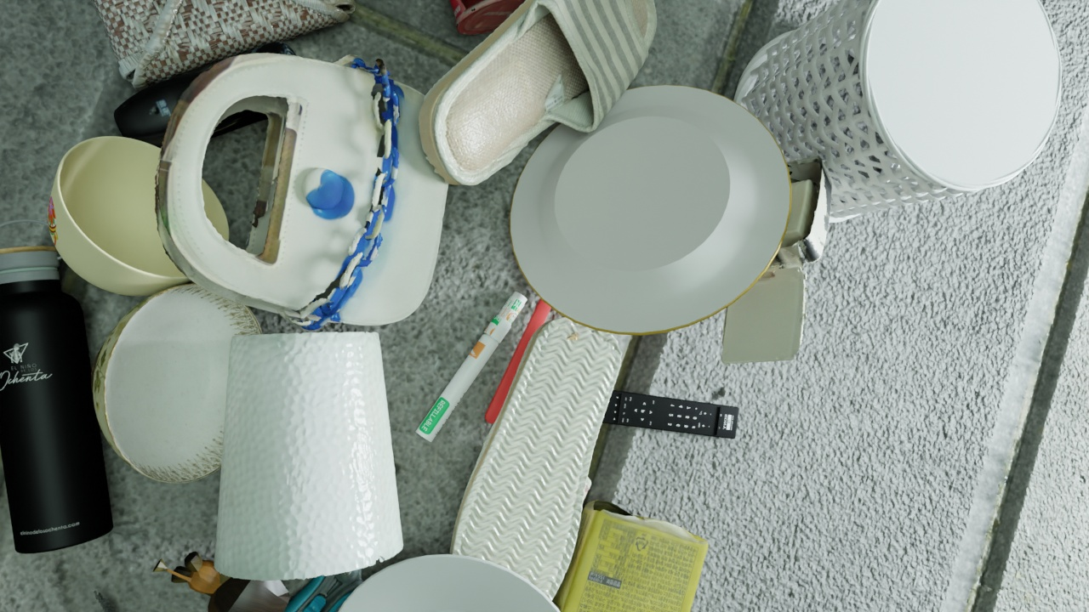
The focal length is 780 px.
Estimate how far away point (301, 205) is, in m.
0.514
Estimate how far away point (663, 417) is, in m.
0.709
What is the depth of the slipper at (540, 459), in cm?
65.9
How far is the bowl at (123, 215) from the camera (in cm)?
56.3
